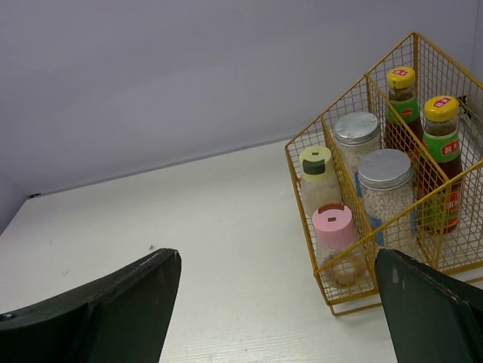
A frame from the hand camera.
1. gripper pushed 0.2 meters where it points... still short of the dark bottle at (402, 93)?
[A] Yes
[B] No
A
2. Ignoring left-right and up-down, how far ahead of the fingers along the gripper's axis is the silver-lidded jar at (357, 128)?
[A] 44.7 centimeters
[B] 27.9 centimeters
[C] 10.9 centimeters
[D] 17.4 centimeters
B
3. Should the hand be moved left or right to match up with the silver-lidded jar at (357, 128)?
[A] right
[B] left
A
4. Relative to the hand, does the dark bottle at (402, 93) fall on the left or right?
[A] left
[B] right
B
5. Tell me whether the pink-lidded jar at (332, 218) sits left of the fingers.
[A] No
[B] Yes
A
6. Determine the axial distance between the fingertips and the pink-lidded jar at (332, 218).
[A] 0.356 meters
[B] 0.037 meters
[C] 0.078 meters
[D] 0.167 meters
D
